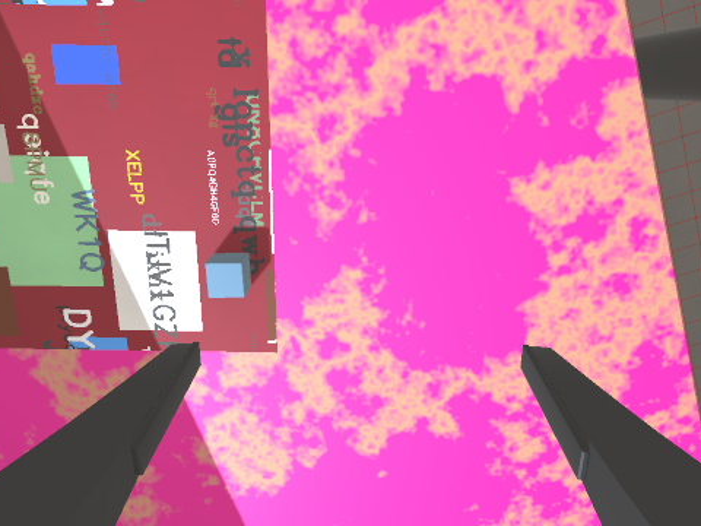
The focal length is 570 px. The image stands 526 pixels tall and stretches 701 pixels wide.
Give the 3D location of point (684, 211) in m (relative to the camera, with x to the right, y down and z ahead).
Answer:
(0.623, -0.096, 1.052)

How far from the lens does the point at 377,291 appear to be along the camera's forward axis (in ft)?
1.207

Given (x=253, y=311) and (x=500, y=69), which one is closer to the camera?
(x=500, y=69)

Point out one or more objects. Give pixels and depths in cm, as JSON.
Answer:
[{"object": "cube", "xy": [228, 275], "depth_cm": 34.3}]

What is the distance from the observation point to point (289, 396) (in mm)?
392

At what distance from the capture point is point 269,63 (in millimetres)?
328

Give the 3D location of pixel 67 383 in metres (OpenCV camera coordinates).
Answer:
(-0.195, 0.083, 0.393)

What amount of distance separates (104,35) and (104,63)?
0.015m

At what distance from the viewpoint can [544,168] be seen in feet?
1.123

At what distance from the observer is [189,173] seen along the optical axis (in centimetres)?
34.8

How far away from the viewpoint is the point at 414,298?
1.210 feet

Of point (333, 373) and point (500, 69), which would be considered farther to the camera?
point (333, 373)

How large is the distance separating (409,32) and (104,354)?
0.934 feet

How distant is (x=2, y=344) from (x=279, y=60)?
26.5cm

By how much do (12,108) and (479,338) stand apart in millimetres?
322

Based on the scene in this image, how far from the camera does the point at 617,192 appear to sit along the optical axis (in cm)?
34.6

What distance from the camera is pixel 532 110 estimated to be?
332 mm
